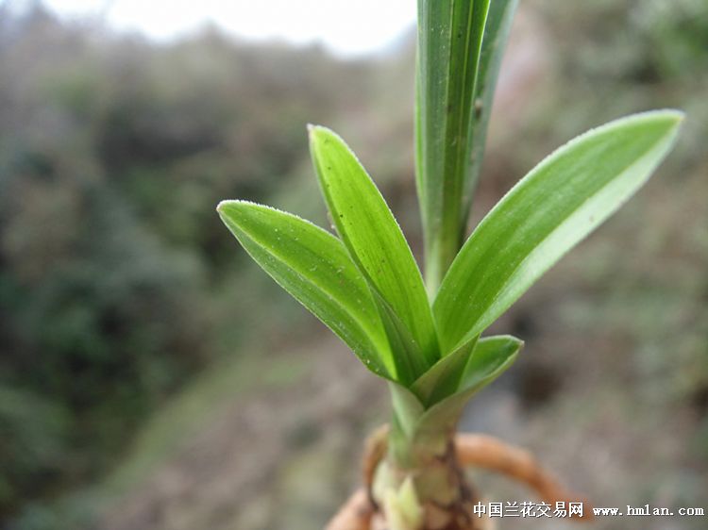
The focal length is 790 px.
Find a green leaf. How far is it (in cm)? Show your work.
Pixel: (374, 238)
Opposite edges: (315, 126), (434, 360)
Apparent span = sqrt((434 - 315)**2 + (360 - 126)**2) = 263 px
True span ~ 3.0 cm
Distance from the camera = focal length * true span / apparent span = 790 * 3.0 / 263 = 9.0 cm
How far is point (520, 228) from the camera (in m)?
0.092
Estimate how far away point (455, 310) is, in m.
0.096
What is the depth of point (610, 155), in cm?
8.5
